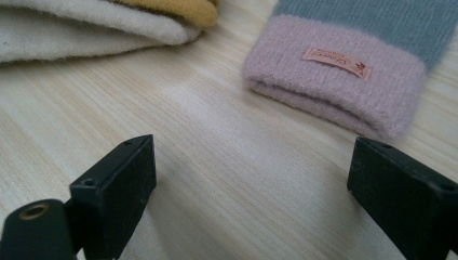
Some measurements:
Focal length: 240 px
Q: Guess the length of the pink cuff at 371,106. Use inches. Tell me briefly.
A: 3.1 inches, roughly.
